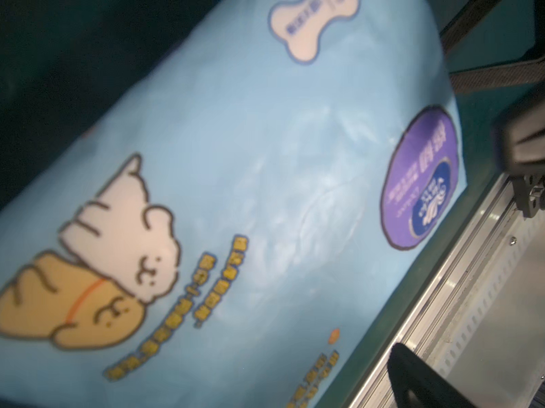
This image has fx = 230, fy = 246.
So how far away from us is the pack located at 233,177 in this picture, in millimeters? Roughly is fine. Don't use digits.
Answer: forty-nine millimetres
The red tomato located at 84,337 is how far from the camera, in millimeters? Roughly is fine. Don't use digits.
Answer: no red tomato in this image
